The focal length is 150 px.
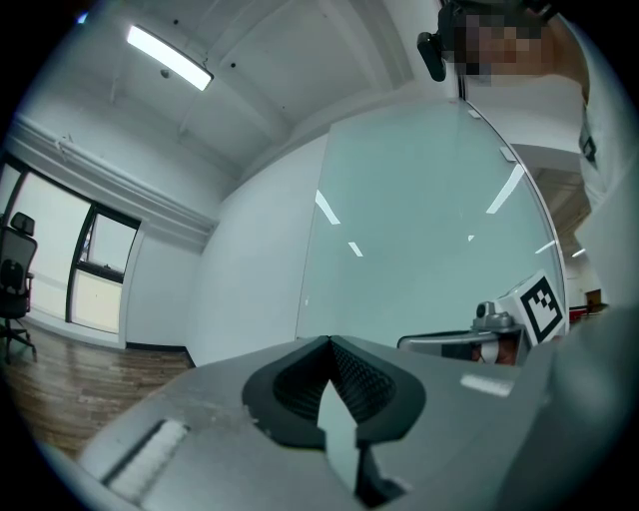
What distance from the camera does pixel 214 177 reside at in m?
2.051

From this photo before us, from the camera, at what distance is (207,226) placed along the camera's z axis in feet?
6.255

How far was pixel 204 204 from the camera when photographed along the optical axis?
1.951 m

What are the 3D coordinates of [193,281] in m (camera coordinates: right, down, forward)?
(-1.950, 0.373, 1.863)

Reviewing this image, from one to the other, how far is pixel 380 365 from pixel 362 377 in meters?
0.015

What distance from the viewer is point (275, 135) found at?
1662 millimetres

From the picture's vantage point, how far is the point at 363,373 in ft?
0.223

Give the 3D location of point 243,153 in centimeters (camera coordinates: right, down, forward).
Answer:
(-132.6, -175.8, 207.1)

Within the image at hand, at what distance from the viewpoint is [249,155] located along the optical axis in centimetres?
211.9

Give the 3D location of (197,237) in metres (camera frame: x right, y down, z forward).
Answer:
(-1.923, -0.315, 1.927)

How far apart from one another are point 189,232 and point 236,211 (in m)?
1.098

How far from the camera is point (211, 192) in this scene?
2.035 m

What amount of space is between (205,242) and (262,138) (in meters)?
1.827

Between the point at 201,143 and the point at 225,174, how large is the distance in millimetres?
692

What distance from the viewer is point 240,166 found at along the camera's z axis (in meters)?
2.311

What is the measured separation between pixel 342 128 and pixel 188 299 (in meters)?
2.756

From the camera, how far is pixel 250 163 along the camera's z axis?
7.443 feet
